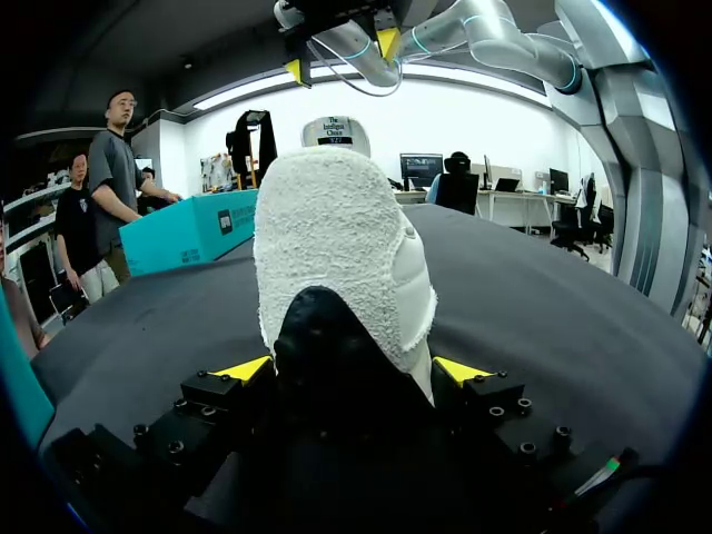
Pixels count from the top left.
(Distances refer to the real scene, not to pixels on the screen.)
What is the distance between pixel (542, 233) and pixel (490, 149), measured point to point?

around 1.79 metres

What is the distance between pixel (327, 75) and pixel (381, 294), measured point to point?

around 3.51 metres

What is the distance between pixel (336, 214) and pixel (225, 152), measured point to point?

around 3.83 metres

quick q: pixel (336, 214) farther from cam than pixel (542, 233)? Return a boolean.

false

Tell me if pixel (381, 294) is farther away than pixel (490, 149). Return a boolean.

false

Check: pixel (327, 75) nearer than 4 metres to camera? Return a boolean.

true

Estimate the distance from the camera to pixel (201, 273).

around 0.36 metres

